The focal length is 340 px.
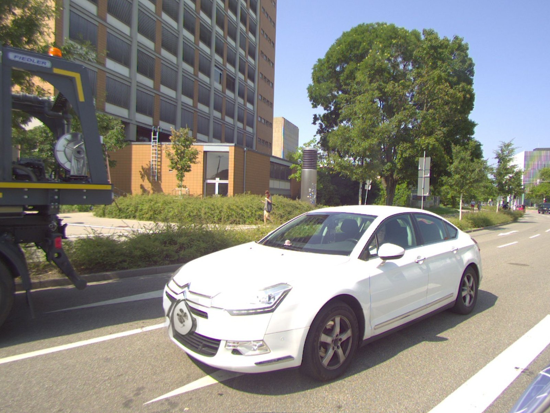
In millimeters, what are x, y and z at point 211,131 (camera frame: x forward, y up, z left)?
(43991, 9326, 8173)

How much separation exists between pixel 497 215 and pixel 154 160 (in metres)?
26.7

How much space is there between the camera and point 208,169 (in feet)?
87.7

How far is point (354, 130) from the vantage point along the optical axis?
44.5ft

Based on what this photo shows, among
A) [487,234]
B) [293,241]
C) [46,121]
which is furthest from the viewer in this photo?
[487,234]

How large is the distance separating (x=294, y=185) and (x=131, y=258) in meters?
30.0

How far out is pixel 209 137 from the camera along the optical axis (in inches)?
1730

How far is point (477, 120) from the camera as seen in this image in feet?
102

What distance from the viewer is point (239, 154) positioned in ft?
84.6

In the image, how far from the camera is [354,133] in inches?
536

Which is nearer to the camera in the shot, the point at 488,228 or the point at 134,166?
the point at 488,228

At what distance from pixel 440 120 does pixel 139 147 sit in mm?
29595

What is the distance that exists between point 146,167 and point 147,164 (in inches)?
10.2

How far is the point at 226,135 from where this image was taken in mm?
48109

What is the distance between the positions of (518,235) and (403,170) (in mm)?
15387

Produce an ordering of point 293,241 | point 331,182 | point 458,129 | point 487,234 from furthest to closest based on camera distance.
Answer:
point 331,182 → point 458,129 → point 487,234 → point 293,241

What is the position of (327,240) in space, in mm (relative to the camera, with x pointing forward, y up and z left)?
(5078, -486, -778)

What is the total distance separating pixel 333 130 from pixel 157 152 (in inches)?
694

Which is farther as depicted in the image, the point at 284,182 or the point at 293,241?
the point at 284,182

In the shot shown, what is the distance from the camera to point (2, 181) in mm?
3563

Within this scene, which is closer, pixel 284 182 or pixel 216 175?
pixel 216 175

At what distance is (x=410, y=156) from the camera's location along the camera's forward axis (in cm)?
3415

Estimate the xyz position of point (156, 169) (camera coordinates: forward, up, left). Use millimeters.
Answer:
(26575, 2756, 9171)
